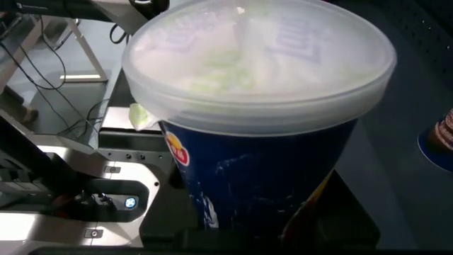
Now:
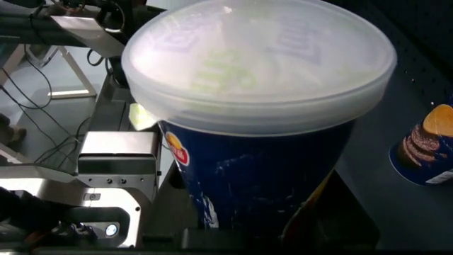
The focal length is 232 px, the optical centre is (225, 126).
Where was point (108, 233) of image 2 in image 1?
[127, 205]
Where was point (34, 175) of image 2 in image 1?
[57, 144]
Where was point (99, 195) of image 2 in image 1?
[119, 168]
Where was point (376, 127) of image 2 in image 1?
[405, 112]
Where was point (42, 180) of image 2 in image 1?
[65, 150]
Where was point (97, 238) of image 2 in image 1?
[116, 209]
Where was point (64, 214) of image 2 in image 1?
[86, 183]
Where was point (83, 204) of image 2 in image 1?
[104, 176]
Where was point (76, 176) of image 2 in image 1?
[97, 150]
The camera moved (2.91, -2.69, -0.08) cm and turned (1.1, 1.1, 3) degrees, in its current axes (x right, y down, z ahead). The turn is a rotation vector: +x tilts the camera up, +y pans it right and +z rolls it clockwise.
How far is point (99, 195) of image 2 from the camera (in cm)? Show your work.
In image 1: (119, 168)
Lens distortion: small
With the camera's turn undone = (119, 168) rotated by (-1.1, -1.1, -3) degrees = (116, 179)
Disparity in x = 116 - 99 = 17 px
Pixels from centre = 116 - 225 = -109 px
Depth = (focal length · move right - pixels from centre · move ahead) / disparity = (232 · 2.91 - (-109) · (-0.08)) / 17 = (675.12 - 8.72) / 17 = 666.4 / 17 = 39.2 cm
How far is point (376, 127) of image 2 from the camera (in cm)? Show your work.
In image 1: (405, 112)
Lens distortion: small
With the camera's turn undone = (405, 112) rotated by (-1.1, -1.1, -3) degrees = (397, 108)
Disparity in x = 397 - 376 = 21 px
Pixels from centre = 397 - 225 = 172 px
Depth = (focal length · move right - pixels from centre · move ahead) / disparity = (232 · 2.91 - 172 · (-0.08)) / 21 = (675.12 - (-13.76)) / 21 = 688.88 / 21 = 32.8 cm
